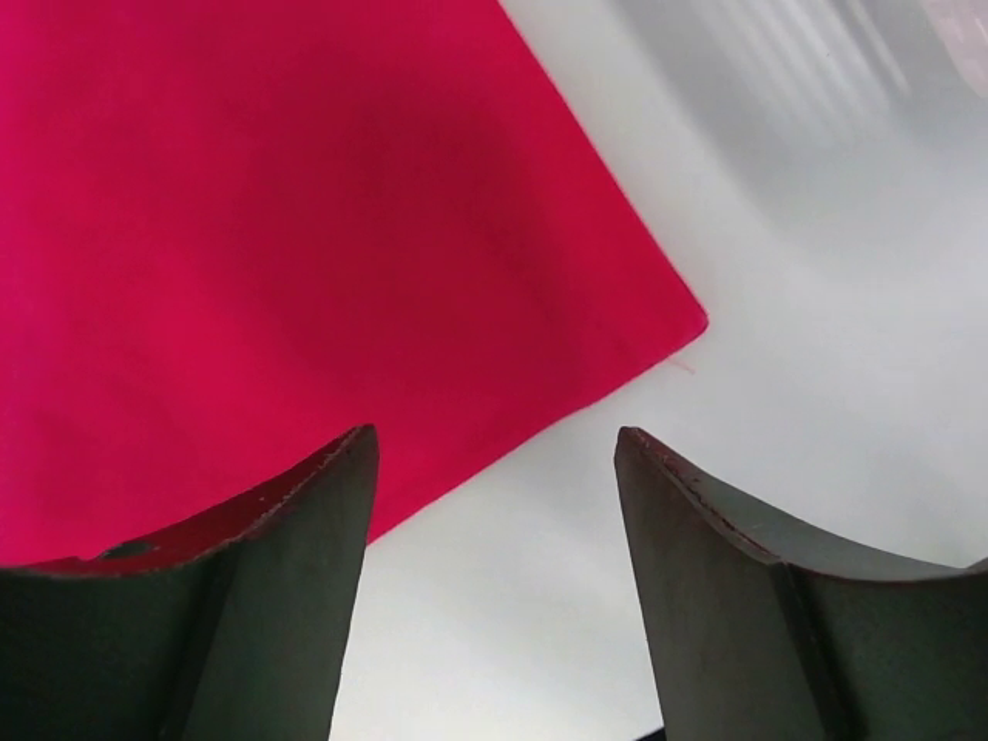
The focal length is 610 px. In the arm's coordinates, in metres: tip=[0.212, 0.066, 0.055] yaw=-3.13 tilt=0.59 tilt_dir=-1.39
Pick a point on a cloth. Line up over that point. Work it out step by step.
Cloth: pixel (297, 223)
Where the gripper would land: (512, 387)
Error right in the picture ≈ -0.062 m
Error up in the picture ≈ 0.050 m
Picture right, in the arm's axes = (cos(yaw), sin(yaw)) = (cos(-3.13), sin(-3.13)) = (-1.000, -0.012)
Picture up, in the arm's axes = (-sin(yaw), cos(yaw)) = (0.012, -1.000)
Move = error right × picture right + error up × picture up = -0.062 × (-1.000, -0.012) + 0.050 × (0.012, -1.000) = (0.063, -0.049) m
Goal = tip + move = (0.212, 0.066) + (0.063, -0.049) = (0.275, 0.017) m
Distance to move = √(0.063² + (-0.049)²) = 0.080 m
Lined up before the move (within 0.02 m)? 0.080 ≥ 0.02, so no
